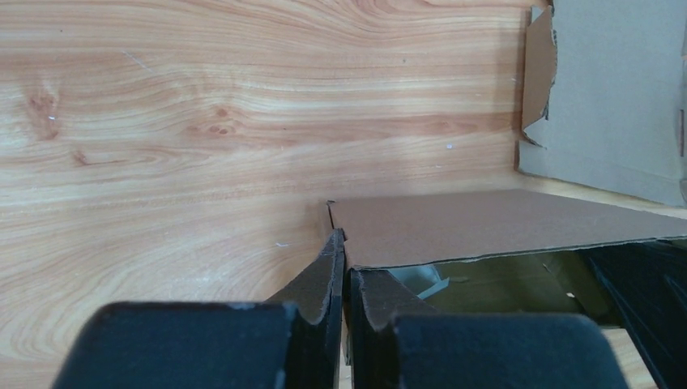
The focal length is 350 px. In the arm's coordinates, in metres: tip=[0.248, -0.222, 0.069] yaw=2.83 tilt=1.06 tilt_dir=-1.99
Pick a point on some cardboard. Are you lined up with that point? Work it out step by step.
Cardboard: pixel (604, 100)
Spot straight below the gripper: (326, 243)
Gap right in the image ≈ 0.211 m
Gap up in the image ≈ 0.112 m
Image right, in the arm's axes = (cos(yaw), sin(yaw)) = (cos(2.83), sin(2.83)) = (-0.952, 0.307)
Image up, in the arm's axes = (-sin(yaw), cos(yaw)) = (-0.307, -0.952)
Move = gap right × image right + gap up × image up = 0.211 × (-0.952, 0.307) + 0.112 × (-0.307, -0.952) = (-0.235, -0.042) m
Goal = tip + move = (0.248, -0.222) + (-0.235, -0.042) = (0.013, -0.264) m
Length of the move = √((-0.235)² + (-0.042)²) = 0.239 m
Lined up (within 0.02 m)? 0.239 ≥ 0.02, so no
